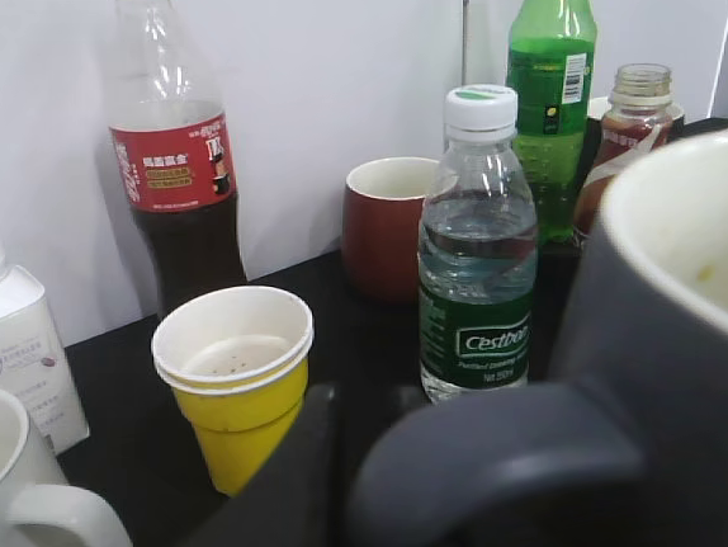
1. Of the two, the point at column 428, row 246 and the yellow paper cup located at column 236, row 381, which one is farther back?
the point at column 428, row 246
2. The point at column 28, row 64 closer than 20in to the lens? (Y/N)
Y
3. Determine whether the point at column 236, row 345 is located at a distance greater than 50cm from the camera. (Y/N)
N
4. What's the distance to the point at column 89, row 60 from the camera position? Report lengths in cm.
35.3cm
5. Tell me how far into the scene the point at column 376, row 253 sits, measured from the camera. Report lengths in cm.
40.5cm
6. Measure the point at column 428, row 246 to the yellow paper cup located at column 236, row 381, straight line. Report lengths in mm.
108mm
